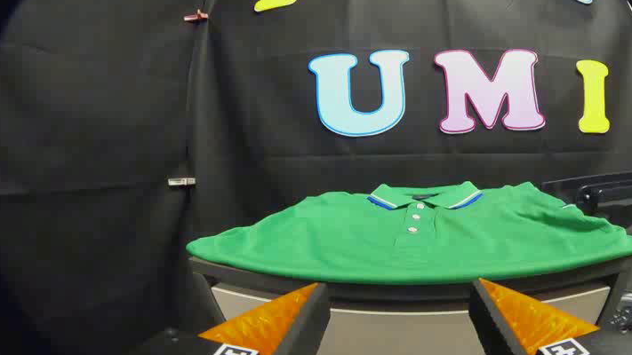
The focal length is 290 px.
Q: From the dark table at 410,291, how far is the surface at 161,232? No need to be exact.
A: ~93 cm
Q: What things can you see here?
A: I can see a green collared shirt, a dark table, a black cloth backdrop with colourful letters and clips on it, and two gripper fingers with orange parts.
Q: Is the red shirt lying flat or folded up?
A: The shirt is green, not red, and it is lying spread out flat.
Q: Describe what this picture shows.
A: A green collared shirt is spread out on a dark table in front of a black cloth backdrop with colourful letters, with the gripper's two fingers at the bottom of the view.
